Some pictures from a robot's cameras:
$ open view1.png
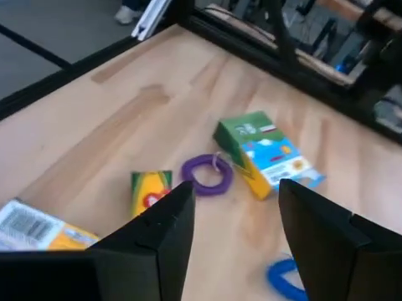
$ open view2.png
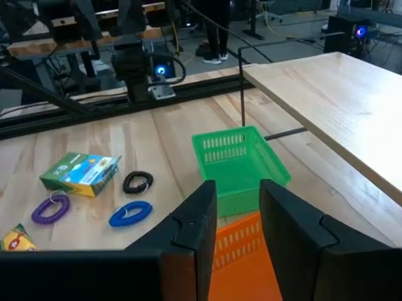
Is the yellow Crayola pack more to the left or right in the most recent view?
left

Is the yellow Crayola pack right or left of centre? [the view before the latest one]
right

